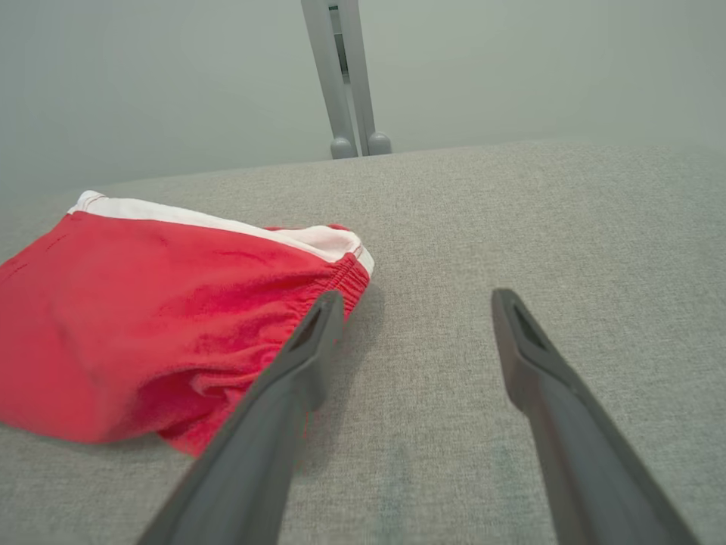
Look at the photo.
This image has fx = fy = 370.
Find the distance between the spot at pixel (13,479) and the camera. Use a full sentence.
In this image, the depth of the spot at pixel (13,479) is roughly 0.200 meters.
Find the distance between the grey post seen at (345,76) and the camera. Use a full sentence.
In this image, the depth of the grey post seen at (345,76) is roughly 0.618 meters.
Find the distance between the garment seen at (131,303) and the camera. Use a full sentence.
In this image, the depth of the garment seen at (131,303) is roughly 0.205 meters.
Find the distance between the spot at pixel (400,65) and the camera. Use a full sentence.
In this image, the depth of the spot at pixel (400,65) is roughly 0.587 meters.
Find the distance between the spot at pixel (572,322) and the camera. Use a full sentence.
In this image, the depth of the spot at pixel (572,322) is roughly 0.209 meters.
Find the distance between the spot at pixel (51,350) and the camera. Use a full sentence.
In this image, the depth of the spot at pixel (51,350) is roughly 0.213 meters.
